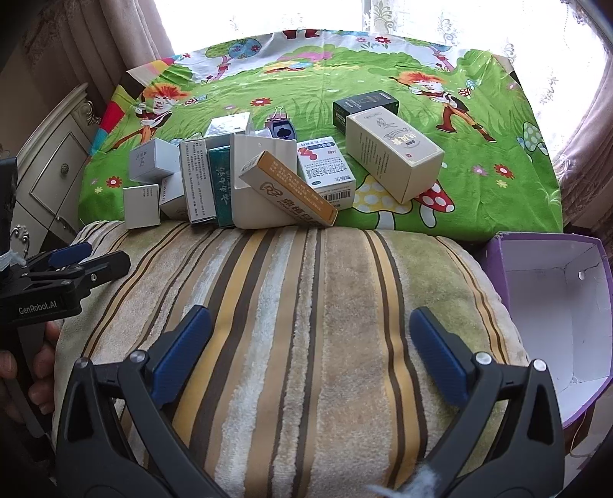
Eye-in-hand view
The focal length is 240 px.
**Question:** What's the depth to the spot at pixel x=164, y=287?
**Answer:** It's about 12 centimetres away.

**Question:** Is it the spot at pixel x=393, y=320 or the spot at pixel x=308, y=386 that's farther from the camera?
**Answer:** It would be the spot at pixel x=393, y=320.

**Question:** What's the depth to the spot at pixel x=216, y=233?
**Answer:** The depth is 18 centimetres.

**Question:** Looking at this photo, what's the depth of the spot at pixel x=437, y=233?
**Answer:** It's about 20 centimetres away.

